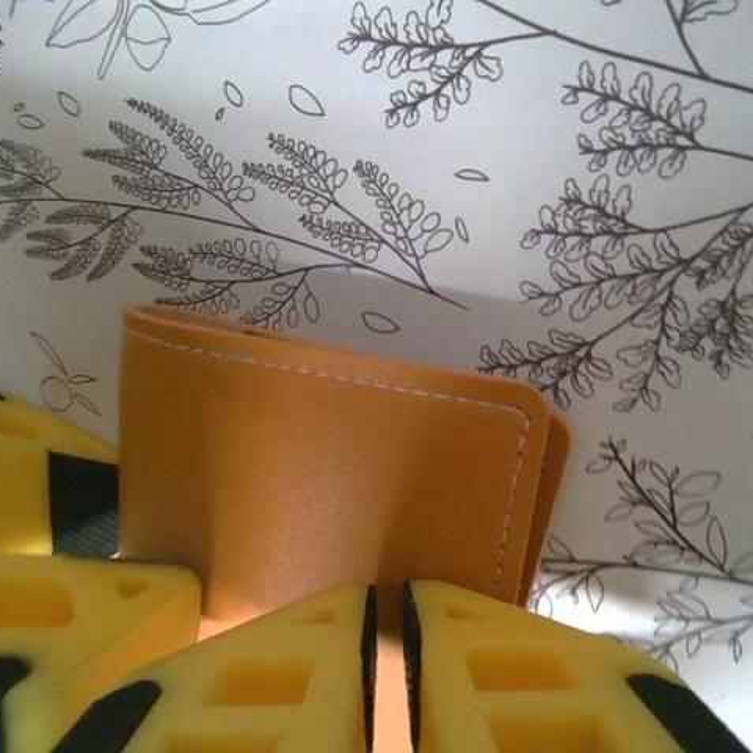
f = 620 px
How far from the tips of my gripper is the card holder at (292, 466) in centimeters? Just the number.
2.6

